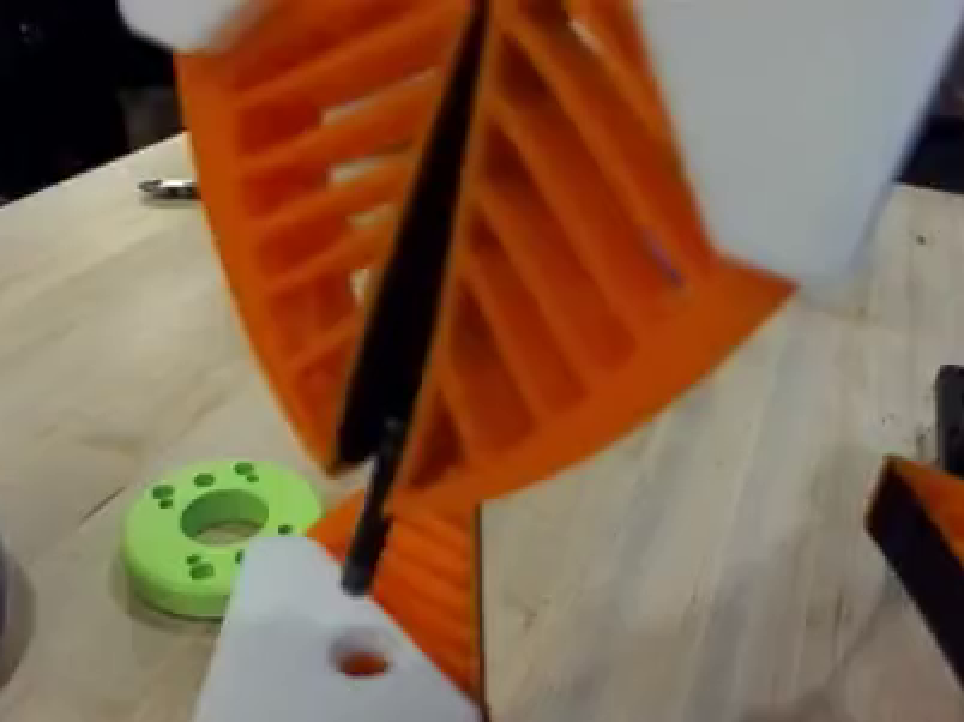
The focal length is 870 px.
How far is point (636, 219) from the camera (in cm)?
10.2
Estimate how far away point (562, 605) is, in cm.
38.3
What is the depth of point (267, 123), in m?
0.12
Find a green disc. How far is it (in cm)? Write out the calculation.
Pixel: (252, 500)
Endpoints: (140, 596), (272, 463)
Size in the image = √((272 − 140)² + (596 − 463)²) = 187 px
Actual size ≈ 8.6 cm
Depth = focal length × actual size / size in the image = 870 × 8.6 / 187 = 40.0 cm
